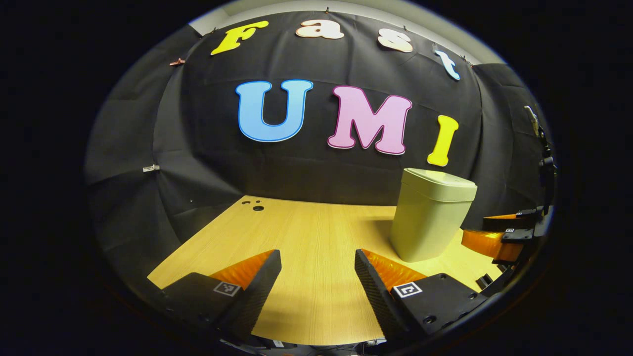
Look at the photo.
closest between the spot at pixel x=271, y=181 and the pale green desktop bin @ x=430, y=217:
The pale green desktop bin @ x=430, y=217.
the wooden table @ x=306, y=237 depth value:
51 cm.
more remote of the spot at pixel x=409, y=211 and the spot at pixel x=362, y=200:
The spot at pixel x=362, y=200.
